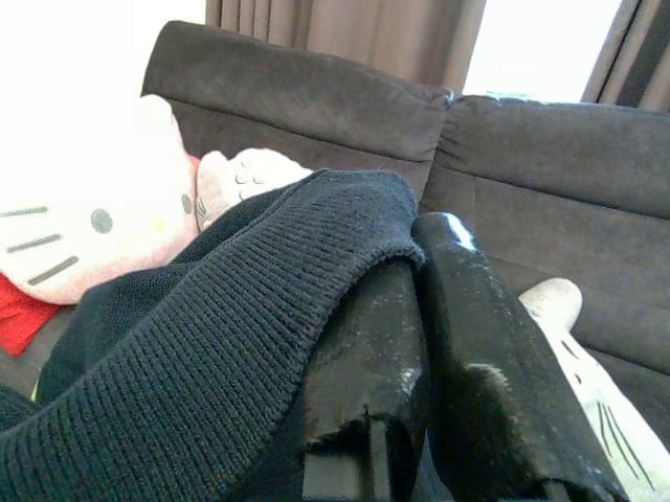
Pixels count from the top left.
Question: distance from camera to pixel (491, 310)?
(A) 43 centimetres (B) 12 centimetres (C) 6 centimetres (D) 22 centimetres
Answer: C

Question: I'd like the distance from the camera to pixel (117, 243).
(A) 67 centimetres (B) 31 centimetres
Answer: A

Question: whether pixel (295, 33) is farther from the viewer than pixel (331, 345)
(A) No (B) Yes
Answer: B

Question: If you measured from the camera, would pixel (540, 199) or pixel (76, 212) be closer?
(A) pixel (76, 212) (B) pixel (540, 199)
Answer: A

